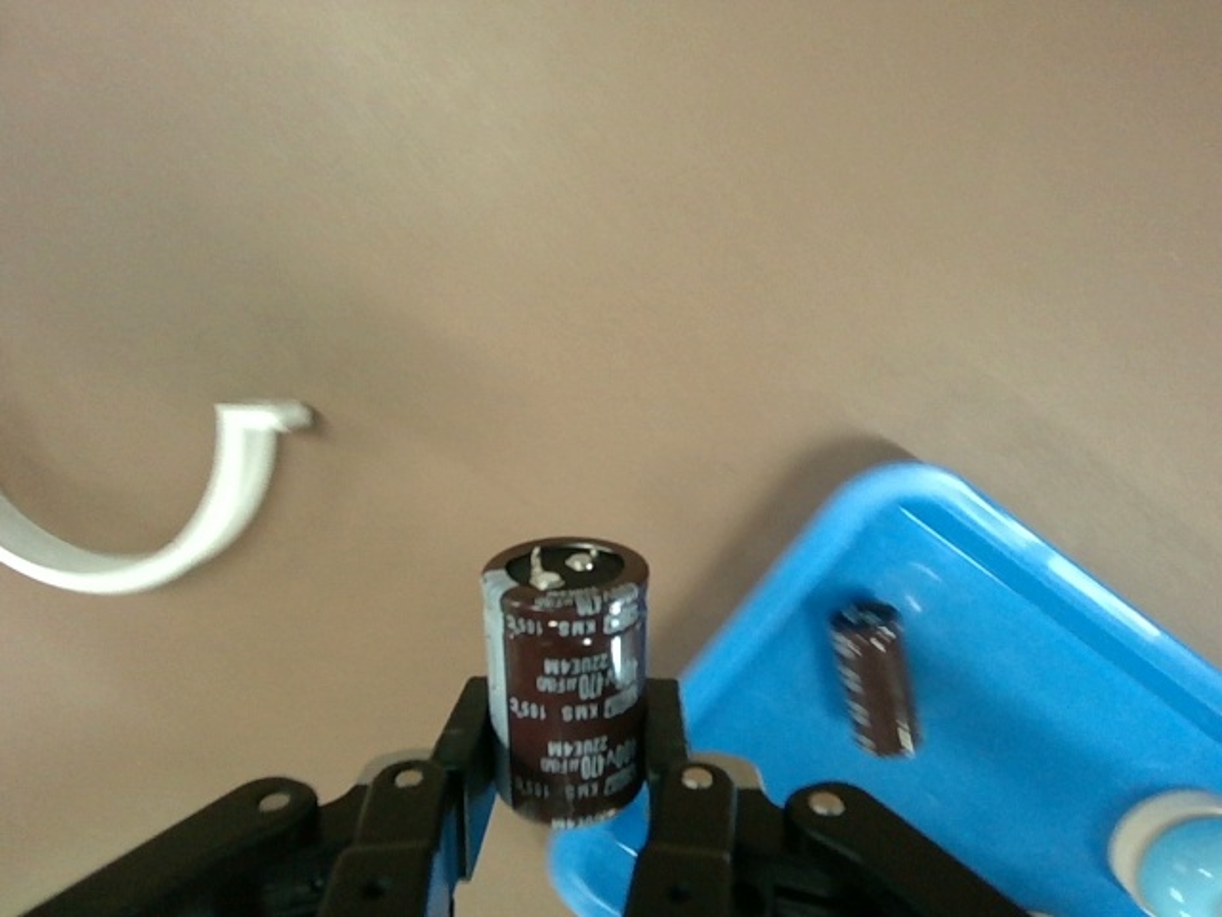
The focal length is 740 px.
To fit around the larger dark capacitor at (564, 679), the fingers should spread 2.9 cm.
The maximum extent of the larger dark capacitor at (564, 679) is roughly 5.3 cm.
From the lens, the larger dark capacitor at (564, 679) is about 13.0 cm away.
